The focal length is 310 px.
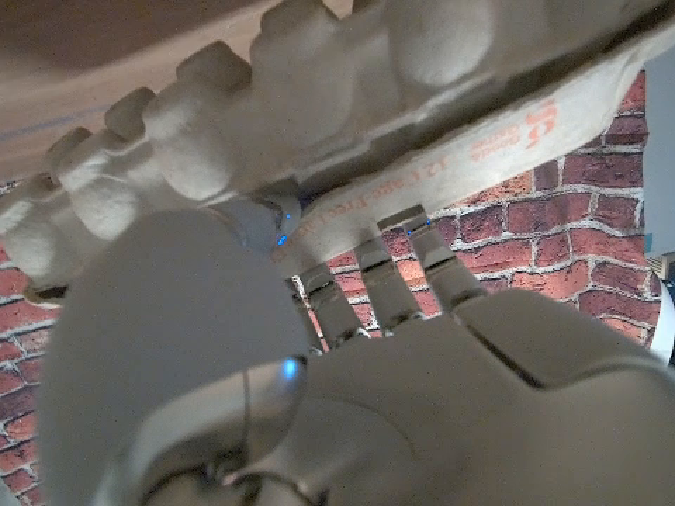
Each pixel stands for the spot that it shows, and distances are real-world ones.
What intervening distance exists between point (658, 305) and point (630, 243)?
174mm

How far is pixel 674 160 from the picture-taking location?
643 mm

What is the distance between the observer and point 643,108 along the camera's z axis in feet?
1.984

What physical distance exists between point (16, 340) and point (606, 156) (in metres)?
1.287

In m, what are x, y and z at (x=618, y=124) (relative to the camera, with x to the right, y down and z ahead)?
(0.507, -0.214, 0.618)

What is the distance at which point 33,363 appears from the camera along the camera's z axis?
26.68 inches

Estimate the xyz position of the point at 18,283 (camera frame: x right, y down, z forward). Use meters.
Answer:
(-0.678, 0.059, 0.613)

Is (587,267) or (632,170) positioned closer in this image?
(632,170)

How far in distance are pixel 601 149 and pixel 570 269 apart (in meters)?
0.224

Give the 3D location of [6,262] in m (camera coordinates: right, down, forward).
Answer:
(-0.687, 0.017, 0.596)

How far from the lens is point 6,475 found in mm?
759

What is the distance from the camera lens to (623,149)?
2.068 feet

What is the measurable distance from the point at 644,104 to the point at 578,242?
241mm

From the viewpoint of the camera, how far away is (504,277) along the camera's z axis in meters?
0.706

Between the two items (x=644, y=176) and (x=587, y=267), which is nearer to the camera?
(x=644, y=176)

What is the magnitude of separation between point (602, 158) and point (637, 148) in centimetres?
5.3

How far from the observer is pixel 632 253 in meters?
0.698

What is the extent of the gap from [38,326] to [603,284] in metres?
1.259

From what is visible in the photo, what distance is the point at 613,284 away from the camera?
72.8 centimetres

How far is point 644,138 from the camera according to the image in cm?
62.4
